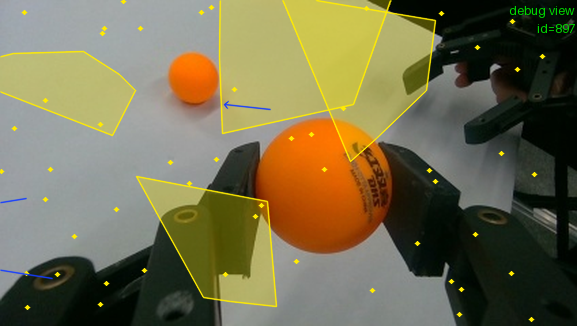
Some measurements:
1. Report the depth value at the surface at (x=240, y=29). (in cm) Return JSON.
{"answer_cm": 33.6}
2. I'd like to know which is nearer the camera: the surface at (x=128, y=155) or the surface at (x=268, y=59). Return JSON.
{"answer": "surface at (x=128, y=155)"}
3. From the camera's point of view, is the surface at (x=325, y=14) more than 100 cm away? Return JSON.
{"answer": false}
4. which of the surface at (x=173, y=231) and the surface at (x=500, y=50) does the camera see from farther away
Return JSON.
{"answer": "surface at (x=500, y=50)"}
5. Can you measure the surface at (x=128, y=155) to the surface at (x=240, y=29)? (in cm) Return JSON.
{"answer_cm": 20.2}
